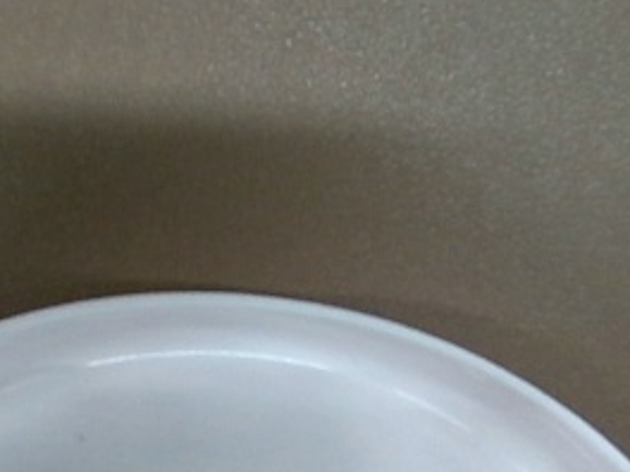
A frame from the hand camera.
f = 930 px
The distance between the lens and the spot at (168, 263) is 147 mm.
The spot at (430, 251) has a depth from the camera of 150 mm.
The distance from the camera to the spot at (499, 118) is 148 mm.
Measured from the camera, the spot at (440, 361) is 137 mm away.
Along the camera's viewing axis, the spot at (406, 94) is 147 mm out.
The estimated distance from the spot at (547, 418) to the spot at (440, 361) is 19 mm.
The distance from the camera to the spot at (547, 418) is 139 mm.
